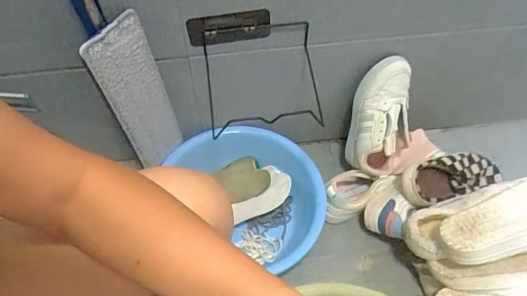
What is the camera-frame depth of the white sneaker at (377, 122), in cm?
78.0
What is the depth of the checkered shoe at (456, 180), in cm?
82.3
